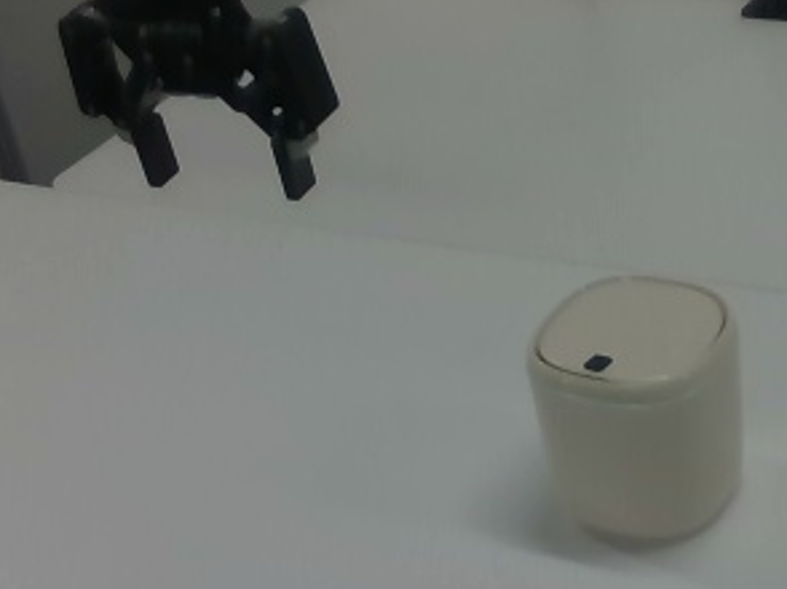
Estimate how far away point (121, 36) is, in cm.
85.5
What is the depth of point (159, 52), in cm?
84.8
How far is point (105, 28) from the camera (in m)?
0.865
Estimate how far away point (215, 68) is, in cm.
83.8
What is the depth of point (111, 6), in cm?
81.1
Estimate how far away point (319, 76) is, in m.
0.844
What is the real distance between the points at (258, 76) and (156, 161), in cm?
9.0
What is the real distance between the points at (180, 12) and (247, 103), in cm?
5.9
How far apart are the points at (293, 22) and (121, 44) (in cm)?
10.2
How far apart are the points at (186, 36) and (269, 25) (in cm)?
5.1
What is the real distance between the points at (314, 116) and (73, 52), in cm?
14.4
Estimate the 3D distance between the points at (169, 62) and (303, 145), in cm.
8.1
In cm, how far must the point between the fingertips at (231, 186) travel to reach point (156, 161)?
4.6
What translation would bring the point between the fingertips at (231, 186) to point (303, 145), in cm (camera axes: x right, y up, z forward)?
4.6, 1.8, -3.6
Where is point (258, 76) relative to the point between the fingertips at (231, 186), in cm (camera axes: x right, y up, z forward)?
2.2, 5.4, -4.1
